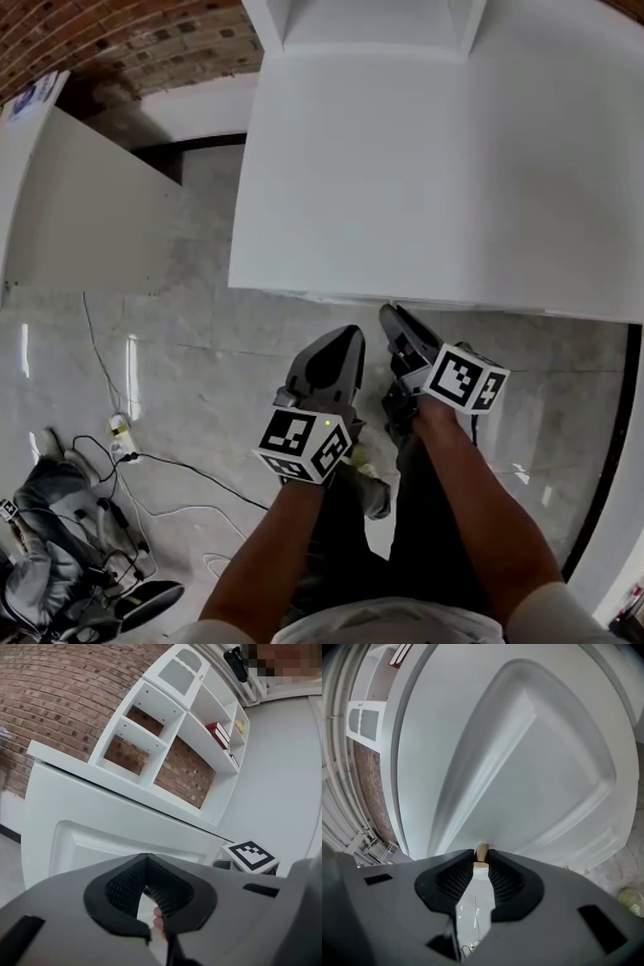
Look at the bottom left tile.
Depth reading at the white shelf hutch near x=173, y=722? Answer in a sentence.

Relative to the camera, the white shelf hutch near x=173, y=722 sits at a depth of 557 mm.

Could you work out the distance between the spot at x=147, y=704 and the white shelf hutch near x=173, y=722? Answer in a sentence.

The Euclidean distance from the spot at x=147, y=704 to the white shelf hutch near x=173, y=722 measures 197 mm.

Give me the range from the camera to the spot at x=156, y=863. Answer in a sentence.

Seen from the camera, the spot at x=156, y=863 lies at a depth of 92 mm.

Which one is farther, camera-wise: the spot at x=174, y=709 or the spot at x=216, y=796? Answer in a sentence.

Of the spot at x=174, y=709 and the spot at x=216, y=796, the more distant from the viewpoint is the spot at x=216, y=796.

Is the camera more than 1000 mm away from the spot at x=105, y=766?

no

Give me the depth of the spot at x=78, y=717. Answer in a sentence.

The camera is separated from the spot at x=78, y=717 by 466 mm.

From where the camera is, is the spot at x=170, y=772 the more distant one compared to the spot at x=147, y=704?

yes

